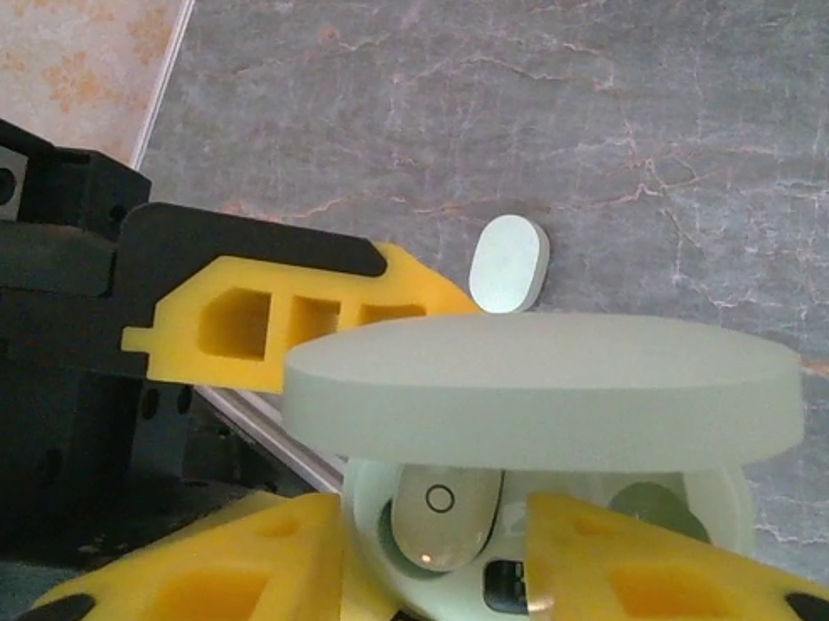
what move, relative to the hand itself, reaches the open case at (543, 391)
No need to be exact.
1 centimeter right, 4 centimeters up, 2 centimeters back
